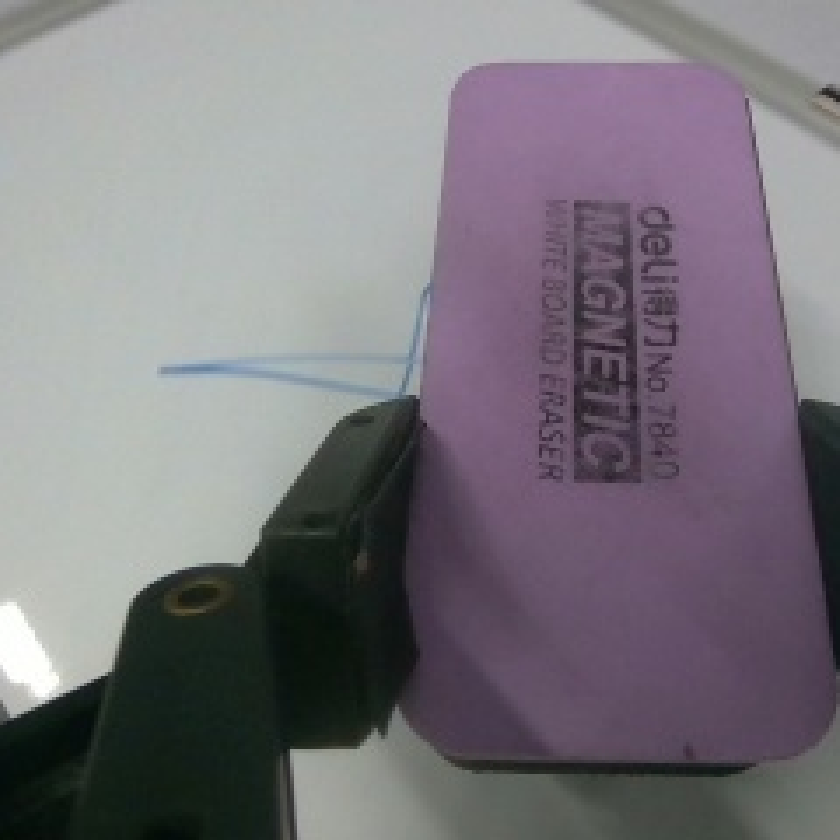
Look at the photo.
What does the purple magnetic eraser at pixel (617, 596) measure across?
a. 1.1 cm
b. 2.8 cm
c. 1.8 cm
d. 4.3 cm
d. 4.3 cm
